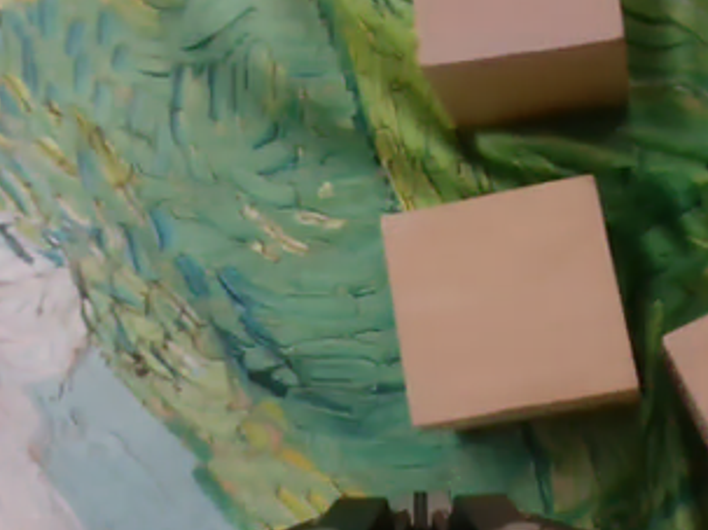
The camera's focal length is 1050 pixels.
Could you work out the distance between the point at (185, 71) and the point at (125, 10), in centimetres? The segment joining the point at (185, 71) and the point at (125, 10) has a length of 3.5 cm.
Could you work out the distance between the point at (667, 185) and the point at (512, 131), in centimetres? The segment joining the point at (667, 185) and the point at (512, 131) has a length of 5.3 cm.
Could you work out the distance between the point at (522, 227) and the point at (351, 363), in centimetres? The segment joining the point at (522, 227) and the point at (351, 363) has a length of 9.0 cm.
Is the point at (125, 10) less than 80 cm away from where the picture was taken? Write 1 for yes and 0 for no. 1
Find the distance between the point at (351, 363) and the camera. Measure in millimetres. Seen from the camera, the point at (351, 363) lies at a depth of 347 mm.
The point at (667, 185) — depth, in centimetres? From the viewpoint of this photo, the point at (667, 185) is 32.9 cm away.
